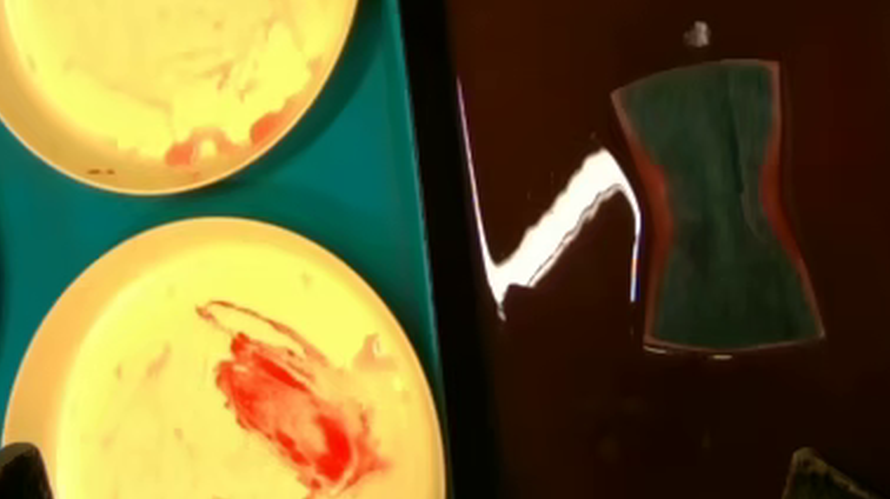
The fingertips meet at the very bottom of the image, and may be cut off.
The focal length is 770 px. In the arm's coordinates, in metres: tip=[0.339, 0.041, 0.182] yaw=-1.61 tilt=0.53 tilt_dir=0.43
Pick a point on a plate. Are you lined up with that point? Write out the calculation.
Plate: at (222, 403)
Where the gripper would land: (546, 327)
Gap right in the image ≈ -0.127 m
Gap up in the image ≈ -0.035 m
Image right, in the arm's axes = (cos(yaw), sin(yaw)) = (cos(-1.61), sin(-1.61)) = (-0.039, -0.999)
Image up, in the arm's axes = (-sin(yaw), cos(yaw)) = (0.999, -0.039)
Move = gap right * image right + gap up * image up = -0.127 * (-0.039, -0.999) + (-0.035) * (0.999, -0.039) = (-0.030, 0.128) m
Target = tip + move = (0.339, 0.041) + (-0.030, 0.128) = (0.309, 0.169) m
Length of the move = sqrt((-0.030)^2 + 0.128^2) = 0.131 m
Lined up (within 0.02 m)? 0.131 >= 0.02, so no
